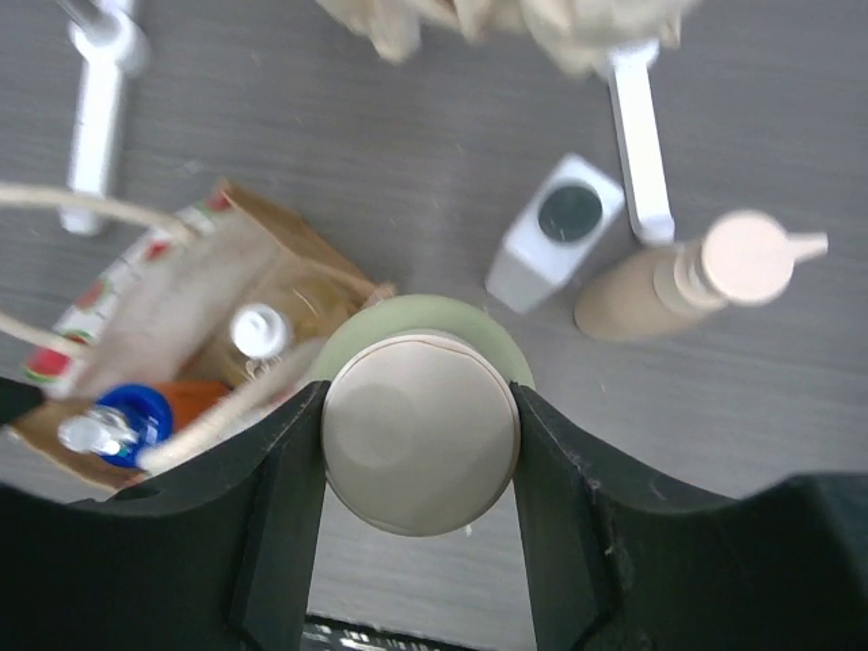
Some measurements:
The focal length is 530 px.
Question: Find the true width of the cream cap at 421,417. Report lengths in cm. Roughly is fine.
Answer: Probably around 5 cm.

